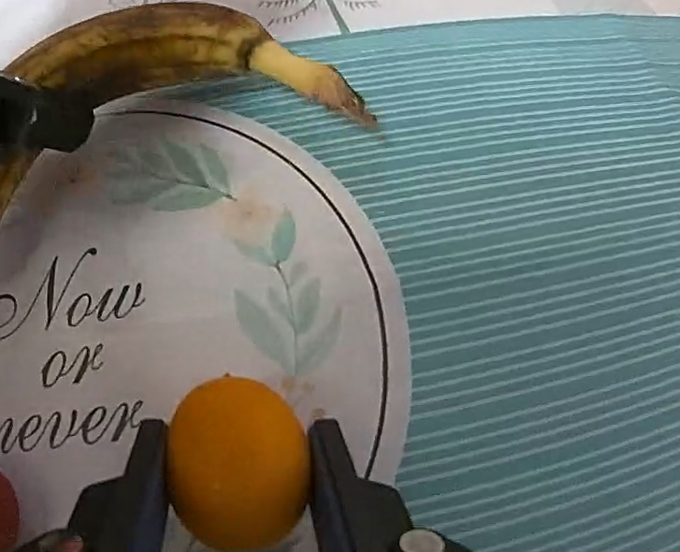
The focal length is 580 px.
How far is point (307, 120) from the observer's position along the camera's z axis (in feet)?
0.64

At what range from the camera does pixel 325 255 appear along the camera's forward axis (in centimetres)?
17.1

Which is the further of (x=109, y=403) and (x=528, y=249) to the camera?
(x=528, y=249)

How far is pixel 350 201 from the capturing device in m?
0.18

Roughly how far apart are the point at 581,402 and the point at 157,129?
167 mm

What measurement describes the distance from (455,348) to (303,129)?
91 mm

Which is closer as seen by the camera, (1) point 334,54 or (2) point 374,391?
(2) point 374,391

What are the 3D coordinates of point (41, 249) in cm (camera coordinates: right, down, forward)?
(-9.9, -0.9, 17.3)

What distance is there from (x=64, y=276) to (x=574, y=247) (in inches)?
6.45

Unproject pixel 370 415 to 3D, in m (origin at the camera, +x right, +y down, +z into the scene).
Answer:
(0.009, 0.037, 0.149)

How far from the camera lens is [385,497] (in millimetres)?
96

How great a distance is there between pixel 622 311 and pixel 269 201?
117mm

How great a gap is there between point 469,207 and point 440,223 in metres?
0.01

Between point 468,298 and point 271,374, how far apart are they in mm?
61

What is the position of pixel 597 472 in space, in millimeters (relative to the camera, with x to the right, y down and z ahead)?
(73, 53, 141)

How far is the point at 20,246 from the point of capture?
0.17m

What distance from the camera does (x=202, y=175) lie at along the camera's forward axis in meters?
0.18

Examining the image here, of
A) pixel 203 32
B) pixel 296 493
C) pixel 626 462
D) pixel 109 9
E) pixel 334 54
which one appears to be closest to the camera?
pixel 296 493

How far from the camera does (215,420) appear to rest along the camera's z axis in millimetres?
107

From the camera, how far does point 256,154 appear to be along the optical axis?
18.9 centimetres

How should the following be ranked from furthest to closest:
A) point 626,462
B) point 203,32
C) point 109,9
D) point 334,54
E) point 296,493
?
1. point 109,9
2. point 334,54
3. point 203,32
4. point 626,462
5. point 296,493

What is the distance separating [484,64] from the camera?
0.690 feet

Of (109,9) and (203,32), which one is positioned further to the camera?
(109,9)
